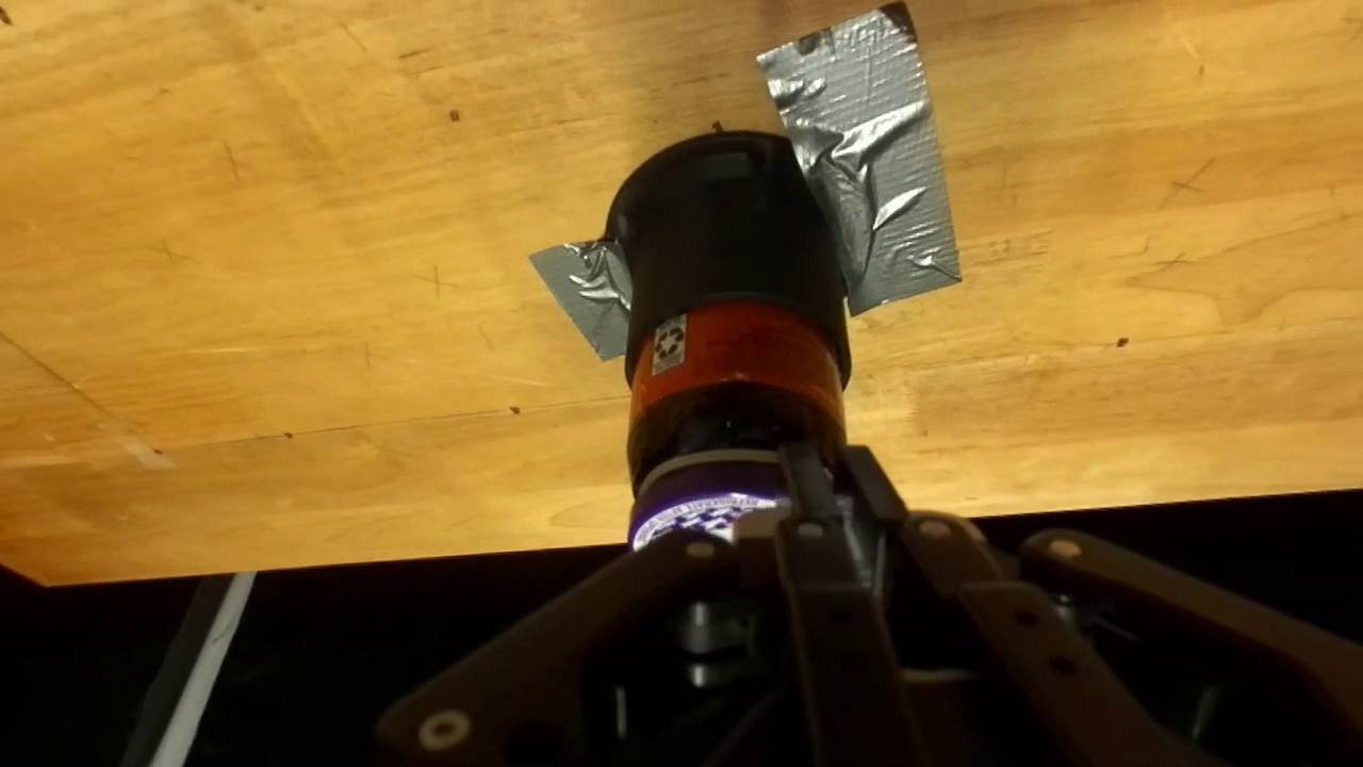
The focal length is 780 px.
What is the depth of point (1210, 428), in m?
0.411
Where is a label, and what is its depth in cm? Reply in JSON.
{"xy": [731, 342], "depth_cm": 23.3}
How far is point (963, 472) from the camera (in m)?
0.454
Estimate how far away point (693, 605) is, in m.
0.115
